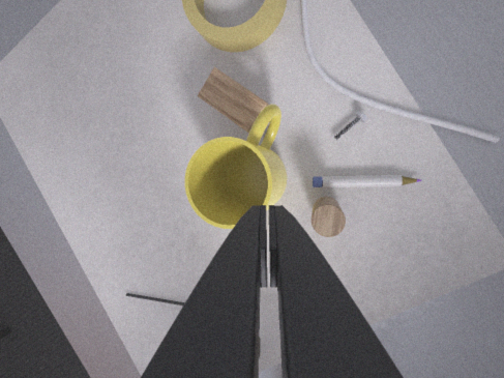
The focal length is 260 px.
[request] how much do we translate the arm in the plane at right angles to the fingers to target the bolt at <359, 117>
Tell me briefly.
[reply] Correction is 87 mm to the right and 10 mm up.
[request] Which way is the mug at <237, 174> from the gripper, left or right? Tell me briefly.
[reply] Hmm, left.
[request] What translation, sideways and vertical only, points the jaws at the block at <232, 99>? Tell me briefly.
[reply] Adjust 32 mm to the left and 25 mm up.
